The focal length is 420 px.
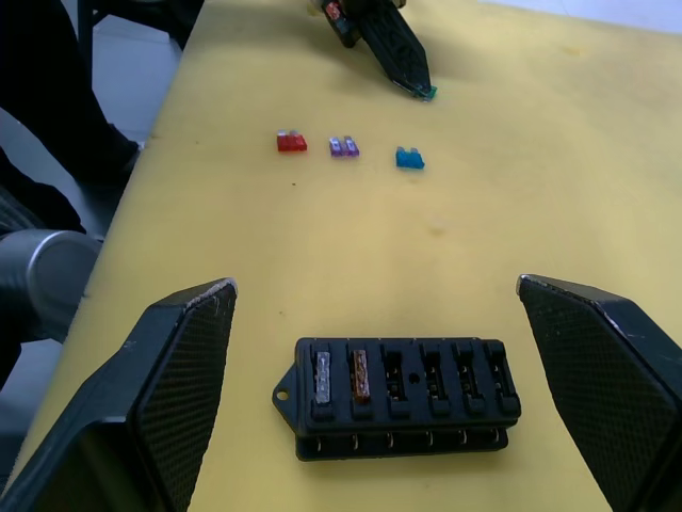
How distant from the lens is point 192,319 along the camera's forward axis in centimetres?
7.5

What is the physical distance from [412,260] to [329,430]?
11.5cm

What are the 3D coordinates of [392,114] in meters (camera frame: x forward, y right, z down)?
(0.311, 0.039, -0.104)

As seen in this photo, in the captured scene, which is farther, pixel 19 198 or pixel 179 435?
pixel 19 198

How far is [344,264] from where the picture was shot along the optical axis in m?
0.231

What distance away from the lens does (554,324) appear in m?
0.090

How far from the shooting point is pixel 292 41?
0.342 metres

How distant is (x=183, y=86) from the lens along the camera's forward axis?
29.2 centimetres

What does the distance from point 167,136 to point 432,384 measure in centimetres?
21.7

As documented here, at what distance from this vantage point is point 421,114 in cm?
31.8

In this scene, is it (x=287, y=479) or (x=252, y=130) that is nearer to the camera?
(x=287, y=479)

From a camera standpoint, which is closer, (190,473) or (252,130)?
(190,473)

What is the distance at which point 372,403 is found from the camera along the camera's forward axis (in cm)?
16.0

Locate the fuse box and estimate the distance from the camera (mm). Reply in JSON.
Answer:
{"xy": [406, 397], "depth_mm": 163}

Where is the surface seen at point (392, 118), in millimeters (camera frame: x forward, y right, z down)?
(308, 38, -99)

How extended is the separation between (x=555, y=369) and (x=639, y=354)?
0.086 ft

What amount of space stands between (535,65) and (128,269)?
0.384 meters

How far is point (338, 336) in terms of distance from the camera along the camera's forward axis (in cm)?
20.8
